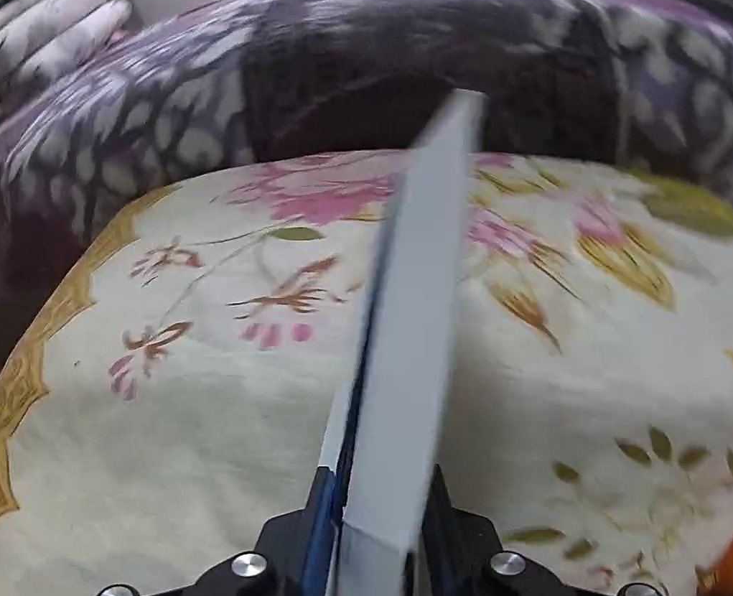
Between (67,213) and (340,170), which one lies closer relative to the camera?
(340,170)

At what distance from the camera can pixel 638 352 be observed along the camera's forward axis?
136mm

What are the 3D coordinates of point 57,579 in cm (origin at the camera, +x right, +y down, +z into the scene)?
(-12.5, 10.3, 11.5)

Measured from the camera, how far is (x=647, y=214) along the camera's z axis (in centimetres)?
20.0

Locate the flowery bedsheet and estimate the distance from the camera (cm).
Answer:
[187, 416], 15.0 cm

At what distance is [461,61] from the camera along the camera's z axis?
26.0 cm

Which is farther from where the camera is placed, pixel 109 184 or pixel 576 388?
pixel 109 184

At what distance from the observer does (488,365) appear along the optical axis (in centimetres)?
14.1

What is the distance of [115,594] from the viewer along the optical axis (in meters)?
0.057

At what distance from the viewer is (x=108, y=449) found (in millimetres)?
151

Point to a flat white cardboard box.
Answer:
[408,401]

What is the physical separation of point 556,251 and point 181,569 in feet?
0.628

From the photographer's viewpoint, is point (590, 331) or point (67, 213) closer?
point (590, 331)

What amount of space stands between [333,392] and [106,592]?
3.79 inches

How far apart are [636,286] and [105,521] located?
0.762ft

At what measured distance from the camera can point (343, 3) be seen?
11.83 inches

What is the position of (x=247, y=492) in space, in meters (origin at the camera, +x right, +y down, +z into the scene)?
(-0.040, 0.062, 0.130)

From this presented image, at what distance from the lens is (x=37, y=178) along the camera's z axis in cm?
33.0

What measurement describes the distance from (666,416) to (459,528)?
0.291 feet
